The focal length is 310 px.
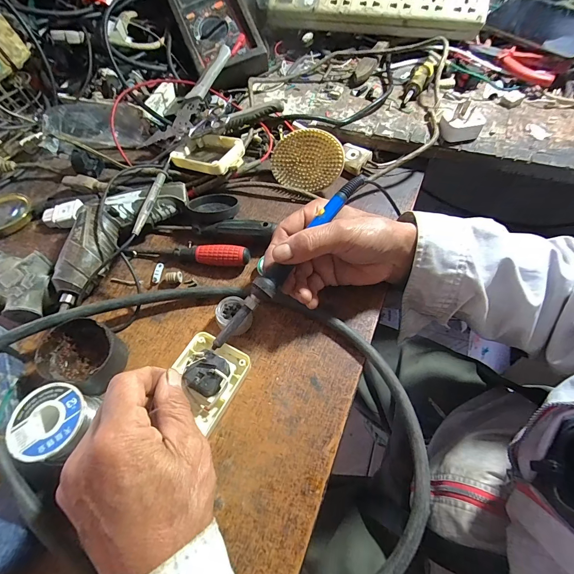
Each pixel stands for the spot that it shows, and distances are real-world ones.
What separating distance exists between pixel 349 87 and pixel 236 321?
1.404 feet

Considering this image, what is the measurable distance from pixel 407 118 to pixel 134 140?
400mm

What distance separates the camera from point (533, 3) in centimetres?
56.1

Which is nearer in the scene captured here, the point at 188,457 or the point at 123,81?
the point at 188,457

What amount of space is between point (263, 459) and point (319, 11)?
63.9 centimetres

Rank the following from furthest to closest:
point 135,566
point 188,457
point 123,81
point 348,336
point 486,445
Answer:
point 123,81 → point 486,445 → point 348,336 → point 188,457 → point 135,566

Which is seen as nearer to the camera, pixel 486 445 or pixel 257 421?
pixel 257 421

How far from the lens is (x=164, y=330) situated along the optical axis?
0.314 metres

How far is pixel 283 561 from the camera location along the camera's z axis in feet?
0.731

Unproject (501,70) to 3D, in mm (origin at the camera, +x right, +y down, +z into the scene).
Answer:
(324, -328, 474)

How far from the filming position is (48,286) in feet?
1.025

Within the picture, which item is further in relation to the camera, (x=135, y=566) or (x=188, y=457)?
(x=188, y=457)

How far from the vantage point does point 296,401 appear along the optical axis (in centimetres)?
27.8

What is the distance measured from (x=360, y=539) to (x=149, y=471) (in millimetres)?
418

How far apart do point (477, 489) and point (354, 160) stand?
419 mm

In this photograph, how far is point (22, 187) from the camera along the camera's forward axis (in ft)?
1.412

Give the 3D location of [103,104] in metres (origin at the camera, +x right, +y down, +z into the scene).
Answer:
(-0.272, -0.271, 0.461)

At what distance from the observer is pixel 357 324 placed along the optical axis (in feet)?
1.034

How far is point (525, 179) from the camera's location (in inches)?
15.72

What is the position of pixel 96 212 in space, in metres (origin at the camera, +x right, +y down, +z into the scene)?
(-0.208, -0.082, 0.340)

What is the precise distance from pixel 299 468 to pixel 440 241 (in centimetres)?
23.3

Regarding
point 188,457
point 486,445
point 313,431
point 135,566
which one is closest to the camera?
point 135,566

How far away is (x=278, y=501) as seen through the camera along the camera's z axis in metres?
0.241
